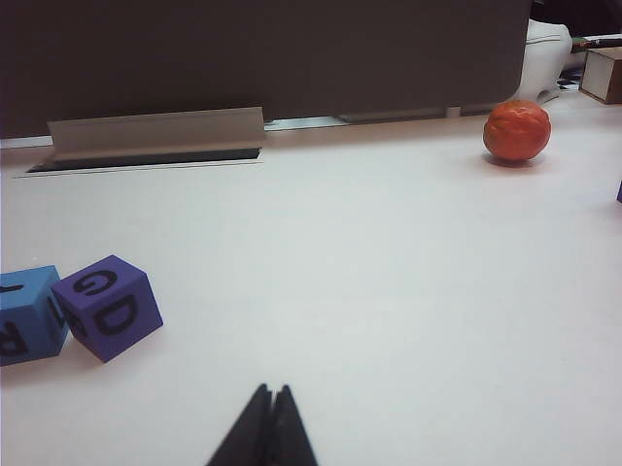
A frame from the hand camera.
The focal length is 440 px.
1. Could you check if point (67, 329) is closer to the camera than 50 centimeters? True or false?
true
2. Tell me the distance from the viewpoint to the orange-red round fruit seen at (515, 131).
~53.7 centimeters
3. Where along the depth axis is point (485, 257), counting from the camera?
~40.0 centimeters
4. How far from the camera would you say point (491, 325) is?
~32.6 centimeters
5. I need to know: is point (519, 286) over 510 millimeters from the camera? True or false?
false
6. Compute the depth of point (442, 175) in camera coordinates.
~56.5 centimeters
